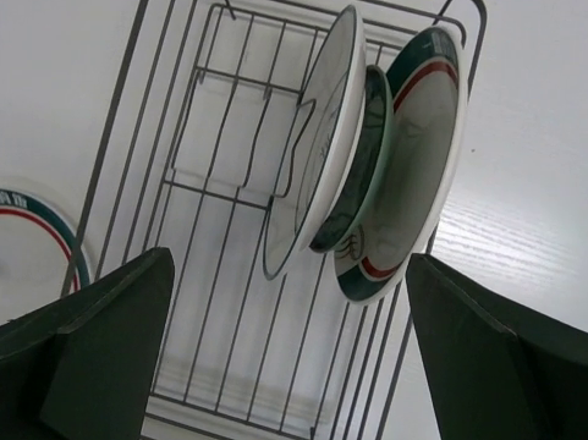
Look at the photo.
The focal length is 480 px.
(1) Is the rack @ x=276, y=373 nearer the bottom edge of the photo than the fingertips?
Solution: yes
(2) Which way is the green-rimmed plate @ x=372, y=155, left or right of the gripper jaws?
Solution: right
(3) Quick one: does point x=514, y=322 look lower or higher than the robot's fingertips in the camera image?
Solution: lower
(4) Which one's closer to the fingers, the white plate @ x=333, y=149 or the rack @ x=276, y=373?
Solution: white plate
